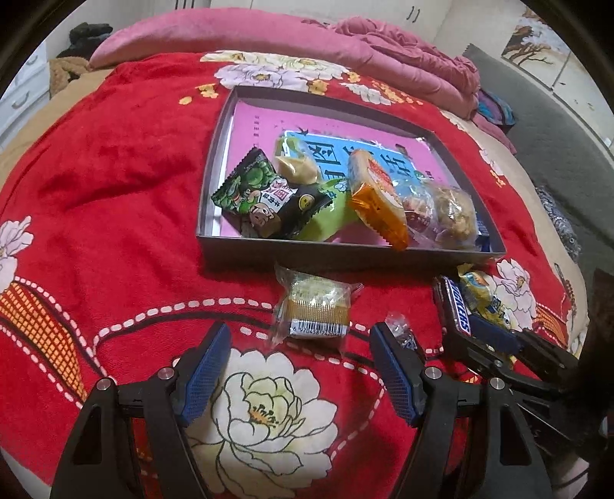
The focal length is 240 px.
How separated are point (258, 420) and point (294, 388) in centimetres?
2.7

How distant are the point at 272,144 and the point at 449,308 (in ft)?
0.726

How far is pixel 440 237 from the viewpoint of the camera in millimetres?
171

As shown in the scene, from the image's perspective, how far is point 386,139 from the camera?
28.3 centimetres

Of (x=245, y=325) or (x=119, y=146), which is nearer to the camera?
(x=245, y=325)

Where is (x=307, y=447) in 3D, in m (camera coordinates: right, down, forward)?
(0.003, 0.100, 0.100)

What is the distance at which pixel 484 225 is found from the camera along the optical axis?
228 mm

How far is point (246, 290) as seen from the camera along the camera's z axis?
0.135 meters

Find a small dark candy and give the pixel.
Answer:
[401,334]

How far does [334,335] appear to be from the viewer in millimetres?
121

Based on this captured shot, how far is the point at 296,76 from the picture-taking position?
294mm

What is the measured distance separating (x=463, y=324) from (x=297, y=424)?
0.142 meters

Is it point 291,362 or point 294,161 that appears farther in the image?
point 294,161

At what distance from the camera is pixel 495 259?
7.88 inches

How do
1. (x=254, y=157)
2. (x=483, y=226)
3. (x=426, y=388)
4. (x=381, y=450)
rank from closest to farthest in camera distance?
(x=426, y=388) < (x=381, y=450) < (x=254, y=157) < (x=483, y=226)

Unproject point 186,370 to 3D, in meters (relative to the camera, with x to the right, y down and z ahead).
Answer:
(-0.043, 0.040, 0.074)

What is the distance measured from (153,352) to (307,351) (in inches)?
3.40

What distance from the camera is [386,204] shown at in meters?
0.129

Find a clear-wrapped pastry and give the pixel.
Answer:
(317, 307)
